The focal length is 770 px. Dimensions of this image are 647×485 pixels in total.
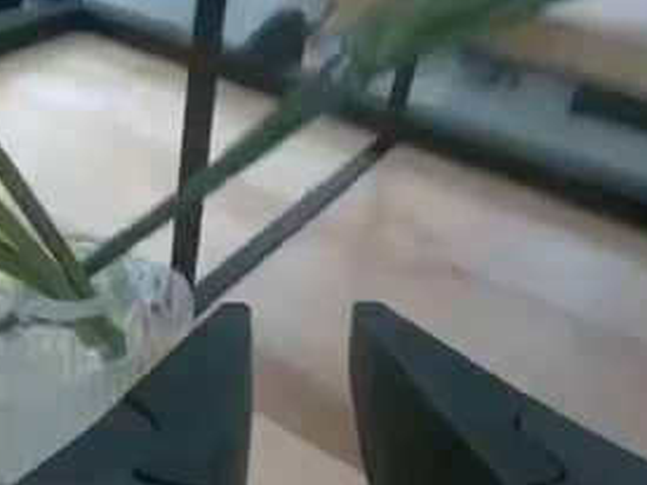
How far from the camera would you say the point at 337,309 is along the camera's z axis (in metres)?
0.319

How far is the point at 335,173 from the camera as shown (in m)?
0.409

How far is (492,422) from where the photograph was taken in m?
0.073

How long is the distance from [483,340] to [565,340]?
0.116 ft

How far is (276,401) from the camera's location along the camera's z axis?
27.1 cm

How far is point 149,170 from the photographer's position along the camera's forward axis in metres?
0.386

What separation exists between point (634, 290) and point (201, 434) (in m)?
0.332

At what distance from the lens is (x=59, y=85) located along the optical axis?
45.1cm

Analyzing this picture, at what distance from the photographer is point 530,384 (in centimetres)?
30.1

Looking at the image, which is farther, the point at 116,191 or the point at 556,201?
the point at 556,201

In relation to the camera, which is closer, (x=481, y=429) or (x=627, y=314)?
(x=481, y=429)

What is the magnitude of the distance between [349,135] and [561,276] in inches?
5.81

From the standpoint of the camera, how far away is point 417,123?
0.443 meters

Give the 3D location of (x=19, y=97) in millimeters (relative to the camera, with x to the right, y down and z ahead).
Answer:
(-181, -86, 432)

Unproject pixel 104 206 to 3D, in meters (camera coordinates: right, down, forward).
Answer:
(-0.104, -0.017, 0.353)

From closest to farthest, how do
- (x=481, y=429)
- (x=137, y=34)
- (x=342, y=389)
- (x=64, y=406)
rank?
1. (x=481, y=429)
2. (x=64, y=406)
3. (x=342, y=389)
4. (x=137, y=34)

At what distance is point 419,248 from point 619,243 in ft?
0.343
